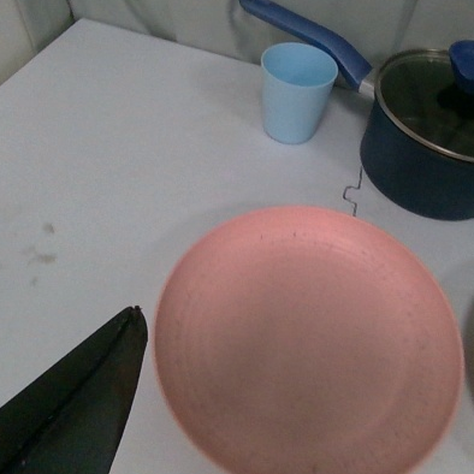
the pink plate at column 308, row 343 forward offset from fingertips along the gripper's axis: 190 mm
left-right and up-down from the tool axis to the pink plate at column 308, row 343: right by 7 mm, down by 203 mm
